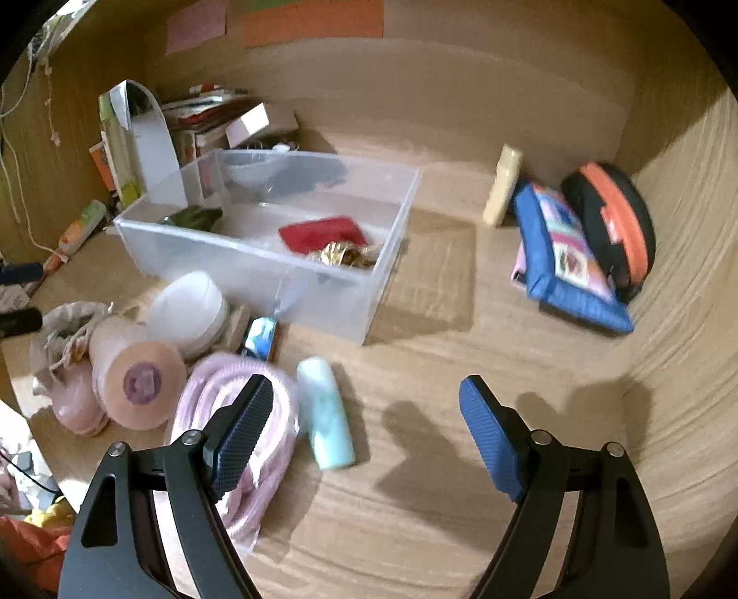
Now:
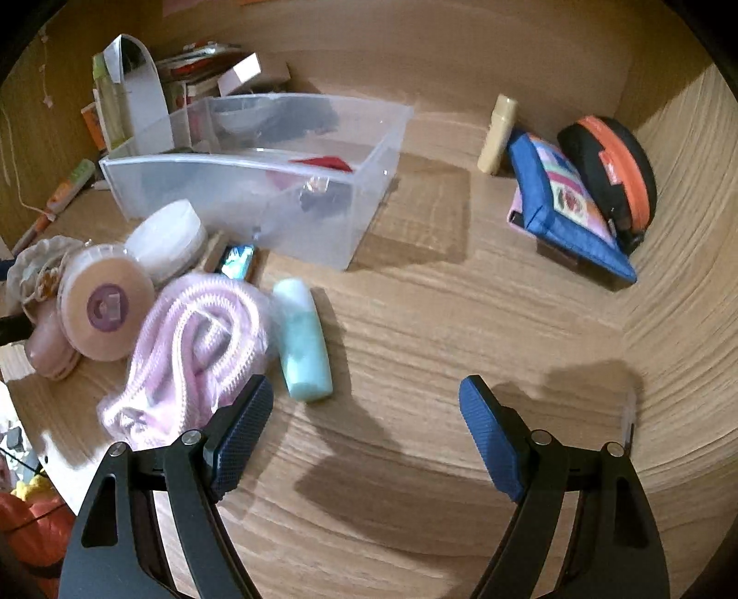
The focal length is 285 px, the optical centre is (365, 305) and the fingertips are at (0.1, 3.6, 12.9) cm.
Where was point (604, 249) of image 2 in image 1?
[602, 308]
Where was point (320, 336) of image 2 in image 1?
[342, 411]
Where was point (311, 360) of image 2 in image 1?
[335, 433]
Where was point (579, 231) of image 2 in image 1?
[578, 295]
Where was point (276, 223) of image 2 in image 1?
[295, 297]
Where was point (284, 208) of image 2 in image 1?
[302, 281]
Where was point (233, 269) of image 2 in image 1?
[257, 345]
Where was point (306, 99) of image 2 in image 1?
[317, 158]
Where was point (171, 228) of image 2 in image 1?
[196, 306]
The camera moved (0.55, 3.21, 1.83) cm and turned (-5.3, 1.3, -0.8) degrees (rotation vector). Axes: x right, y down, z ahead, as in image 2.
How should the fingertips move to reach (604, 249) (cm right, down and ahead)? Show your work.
Match in image 1: (602, 308)
Lens distortion: too large to triangulate
Depth by eye ≈ 16.5 cm
Right of the camera ≈ 19.1 cm
Down from the camera ≈ -4.5 cm
From the fingertips = (right, down, depth) − fingertips = (19.1, -4.5, 16.5) − (0.1, 3.6, 12.9) = (19.0, -8.1, 3.6) cm
Would the fingertips close on that exact spot? no
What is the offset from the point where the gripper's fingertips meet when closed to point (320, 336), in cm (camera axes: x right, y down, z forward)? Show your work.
Match in image 1: (342, 411)
Lens distortion: too large to triangulate
Depth by eye ≈ 14.8 cm
Right of the camera = (x − centre x) × depth / focal length = (320 − 365) × 14.8 / 285 = -2.3 cm
Down from the camera = (y − centre y) × depth / focal length = (336 − 305) × 14.8 / 285 = 1.6 cm
From the fingertips = (right, down, depth) − fingertips = (-2.3, 1.6, 14.8) − (0.1, 3.6, 12.9) = (-2.4, -2.0, 1.9) cm
Would the fingertips close on that exact spot? no
